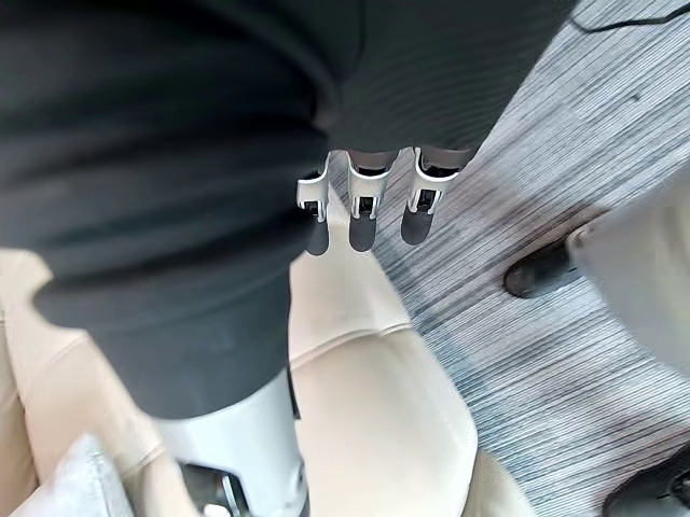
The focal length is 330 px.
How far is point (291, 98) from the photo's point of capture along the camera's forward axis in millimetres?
50

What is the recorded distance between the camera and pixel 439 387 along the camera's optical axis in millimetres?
394

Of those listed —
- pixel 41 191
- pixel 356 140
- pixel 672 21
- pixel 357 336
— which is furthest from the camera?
pixel 672 21

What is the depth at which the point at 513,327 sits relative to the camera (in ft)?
1.786

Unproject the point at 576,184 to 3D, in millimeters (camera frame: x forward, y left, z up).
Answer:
(491, -363, 133)

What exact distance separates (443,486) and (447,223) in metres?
0.415

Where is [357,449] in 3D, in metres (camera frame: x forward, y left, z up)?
(0.263, -0.017, -0.143)

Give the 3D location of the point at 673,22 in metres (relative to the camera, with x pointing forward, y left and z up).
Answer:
(0.429, -0.471, 0.351)

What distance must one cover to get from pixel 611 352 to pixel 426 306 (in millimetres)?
280

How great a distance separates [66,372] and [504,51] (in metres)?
0.561

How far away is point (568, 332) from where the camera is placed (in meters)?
0.511

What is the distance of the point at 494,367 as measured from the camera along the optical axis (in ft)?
1.841

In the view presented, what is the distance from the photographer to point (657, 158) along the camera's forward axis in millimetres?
448

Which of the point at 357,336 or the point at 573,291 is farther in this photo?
the point at 573,291

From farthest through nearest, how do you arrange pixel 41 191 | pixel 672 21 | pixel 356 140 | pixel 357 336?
1. pixel 672 21
2. pixel 357 336
3. pixel 356 140
4. pixel 41 191

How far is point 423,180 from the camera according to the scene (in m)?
0.143

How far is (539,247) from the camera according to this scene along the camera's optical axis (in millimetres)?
517

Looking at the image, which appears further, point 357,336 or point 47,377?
point 47,377

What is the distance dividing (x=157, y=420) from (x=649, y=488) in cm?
68.7

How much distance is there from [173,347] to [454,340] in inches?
23.39

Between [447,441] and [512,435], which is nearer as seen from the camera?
[447,441]

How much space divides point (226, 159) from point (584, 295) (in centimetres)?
60.4

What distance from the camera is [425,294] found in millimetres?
604
